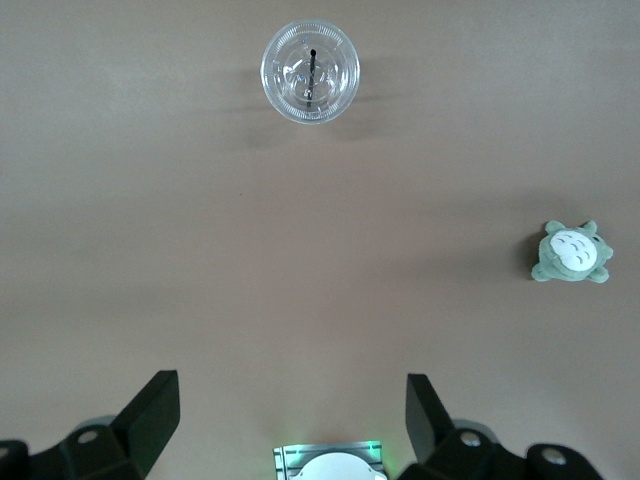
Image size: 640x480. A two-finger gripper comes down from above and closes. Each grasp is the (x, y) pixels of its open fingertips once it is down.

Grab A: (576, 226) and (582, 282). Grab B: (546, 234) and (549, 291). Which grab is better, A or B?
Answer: A

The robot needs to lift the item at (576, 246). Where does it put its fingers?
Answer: [[576, 226], [582, 282]]

